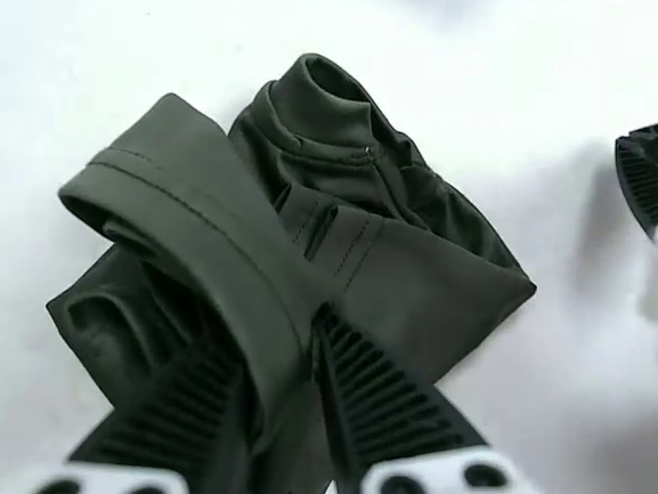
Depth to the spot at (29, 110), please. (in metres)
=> around 0.218 metres
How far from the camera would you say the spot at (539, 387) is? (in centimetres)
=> around 21.7 centimetres
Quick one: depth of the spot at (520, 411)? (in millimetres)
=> around 218 millimetres
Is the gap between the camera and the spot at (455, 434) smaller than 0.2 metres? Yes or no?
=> yes
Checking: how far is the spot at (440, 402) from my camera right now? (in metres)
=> around 0.093 metres
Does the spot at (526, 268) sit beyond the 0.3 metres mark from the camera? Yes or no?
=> no
